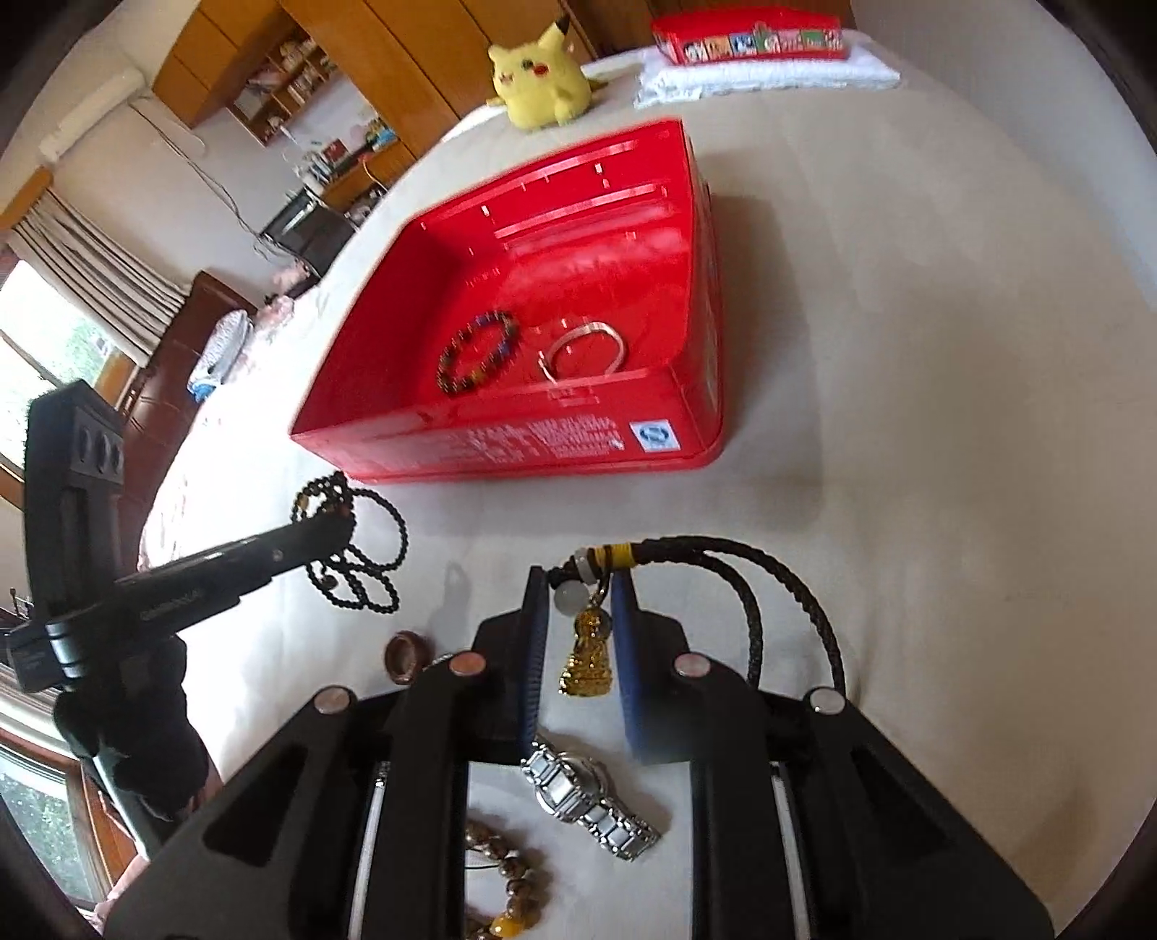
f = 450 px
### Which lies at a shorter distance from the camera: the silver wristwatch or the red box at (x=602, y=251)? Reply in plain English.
The silver wristwatch is closer.

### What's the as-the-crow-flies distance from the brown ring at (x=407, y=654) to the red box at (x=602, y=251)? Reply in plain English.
About 28.3 centimeters.

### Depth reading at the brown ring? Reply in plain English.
About 20.6 centimeters.

